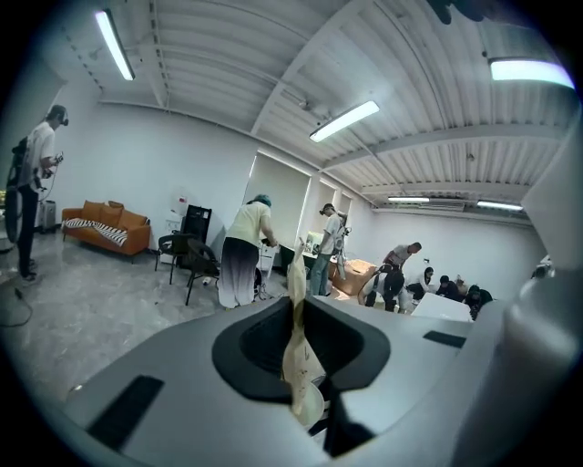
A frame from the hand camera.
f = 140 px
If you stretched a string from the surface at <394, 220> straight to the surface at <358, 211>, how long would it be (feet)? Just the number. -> 4.7
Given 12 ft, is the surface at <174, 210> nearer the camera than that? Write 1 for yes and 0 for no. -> 1
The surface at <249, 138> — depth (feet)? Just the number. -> 8.0
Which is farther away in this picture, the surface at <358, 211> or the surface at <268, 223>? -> surface at <358, 211>
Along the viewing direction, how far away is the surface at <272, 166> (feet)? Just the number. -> 9.6
